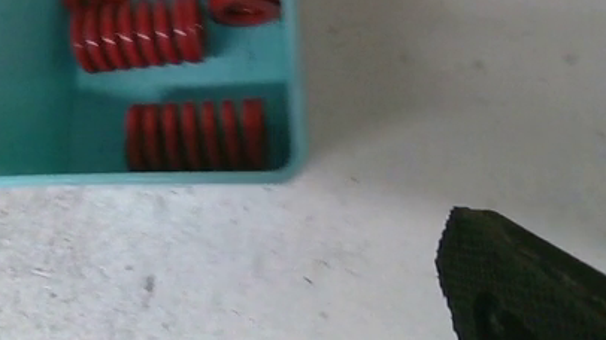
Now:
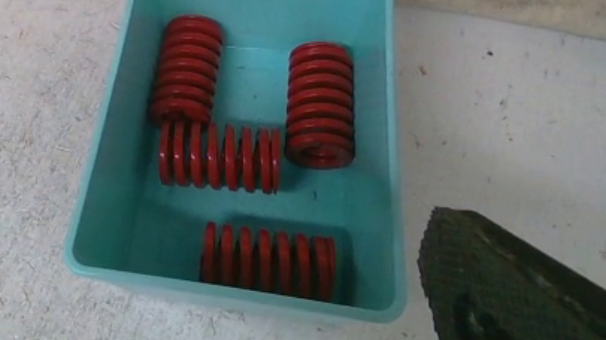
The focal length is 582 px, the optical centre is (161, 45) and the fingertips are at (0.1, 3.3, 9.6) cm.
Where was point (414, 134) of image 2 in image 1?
out of view
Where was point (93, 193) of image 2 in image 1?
out of view
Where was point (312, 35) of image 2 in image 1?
out of view
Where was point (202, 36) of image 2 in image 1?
out of view
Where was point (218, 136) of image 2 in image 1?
[132, 14]
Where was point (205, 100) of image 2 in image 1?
out of view
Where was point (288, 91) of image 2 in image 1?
out of view
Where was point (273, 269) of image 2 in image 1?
[201, 142]
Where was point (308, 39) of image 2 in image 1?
out of view
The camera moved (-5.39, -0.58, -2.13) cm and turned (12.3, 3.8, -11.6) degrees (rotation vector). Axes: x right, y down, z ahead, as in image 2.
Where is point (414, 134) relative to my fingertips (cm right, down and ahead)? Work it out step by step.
Match in image 1: out of view, so can't triangulate
Estimated depth ≈ 27.4 cm
Right of the camera = (x - centre x) * depth / focal length = (414 - 161) * 27.4 / 582 = 11.9 cm
Down from the camera = (y - centre y) * depth / focal length = (134 - 45) * 27.4 / 582 = 4.2 cm
From the fingertips = (right, down, depth) - fingertips = (11.9, 4.2, 27.4) - (0.1, 3.3, 9.6) = (11.8, 0.9, 17.8) cm
Would closing now pinch that exact spot? no
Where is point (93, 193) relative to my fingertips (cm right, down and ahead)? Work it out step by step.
Match in image 1: out of view, so can't triangulate
Estimated depth ≈ 20.6 cm
Right of the camera = (x - centre x) * depth / focal length = (93 - 161) * 20.6 / 582 = -2.4 cm
Down from the camera = (y - centre y) * depth / focal length = (193 - 45) * 20.6 / 582 = 5.2 cm
From the fingertips = (right, down, depth) - fingertips = (-2.4, 5.2, 20.6) - (0.1, 3.3, 9.6) = (-2.5, 1.9, 11.0) cm
Would closing now pinch that exact spot? no
